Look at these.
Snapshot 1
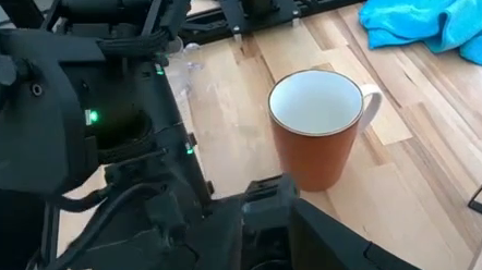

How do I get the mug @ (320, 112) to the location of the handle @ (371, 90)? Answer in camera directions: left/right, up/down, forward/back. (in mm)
right: 61 millimeters, up: 26 millimeters, forward: 28 millimeters
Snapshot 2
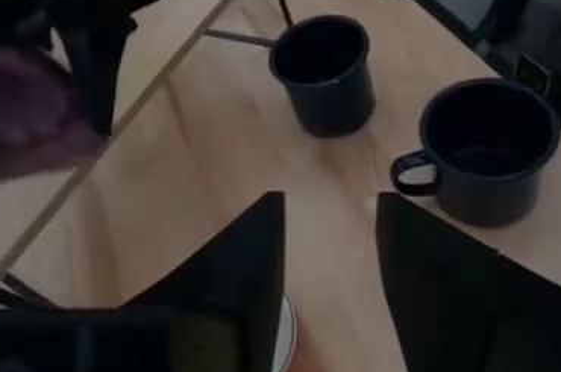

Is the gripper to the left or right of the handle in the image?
left
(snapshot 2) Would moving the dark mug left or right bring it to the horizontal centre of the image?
left
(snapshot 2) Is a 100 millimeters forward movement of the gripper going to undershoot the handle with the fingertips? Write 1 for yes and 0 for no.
1
